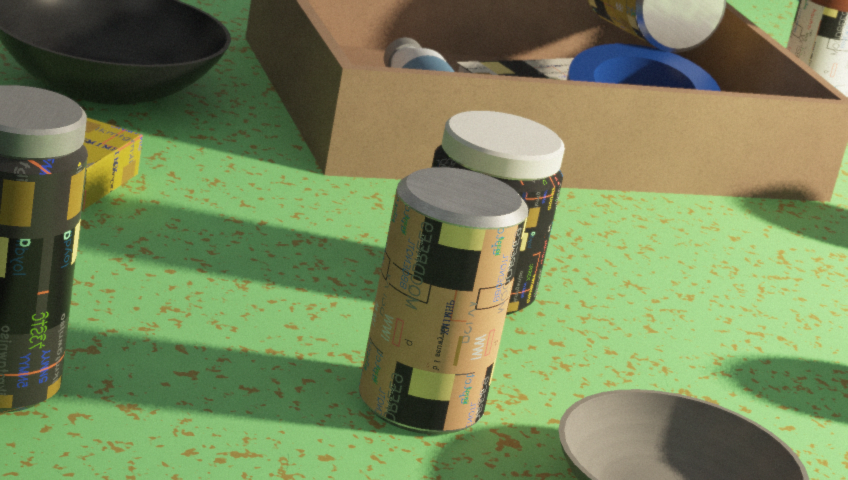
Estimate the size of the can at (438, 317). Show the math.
Real span ≈ 13.4 cm
Edges: (416, 432), (468, 170)
Span in the image = √((468 - 416)² + (432 - 170)²) = 267 px
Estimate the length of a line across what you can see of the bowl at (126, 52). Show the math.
Real span ≈ 14.3 cm
Edges: (9, 52), (224, 52)
Span in the image = 224 - 9 = 215 px
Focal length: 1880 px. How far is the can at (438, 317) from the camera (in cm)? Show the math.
Depth = focal length × real span / span in the image = 1880 × 13.4 / 267 = 94.4 cm
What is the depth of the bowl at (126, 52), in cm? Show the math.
Depth = focal length × real span / span in the image = 1880 × 14.3 / 215 = 125.0 cm
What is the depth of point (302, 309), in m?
1.05
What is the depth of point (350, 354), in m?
1.01
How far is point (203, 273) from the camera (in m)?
1.07
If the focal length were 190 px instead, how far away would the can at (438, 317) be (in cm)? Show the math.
Depth = focal length × real span / span in the image = 190 × 13.4 / 267 = 9.5 cm
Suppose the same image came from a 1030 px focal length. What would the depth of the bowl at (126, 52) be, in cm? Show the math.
Depth = focal length × real span / span in the image = 1030 × 14.3 / 215 = 68.5 cm
